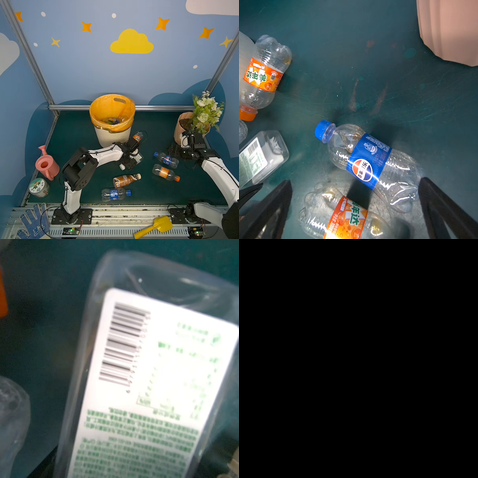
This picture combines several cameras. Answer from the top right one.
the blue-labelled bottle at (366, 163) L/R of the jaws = Right.
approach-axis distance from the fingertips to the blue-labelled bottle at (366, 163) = 6 cm.
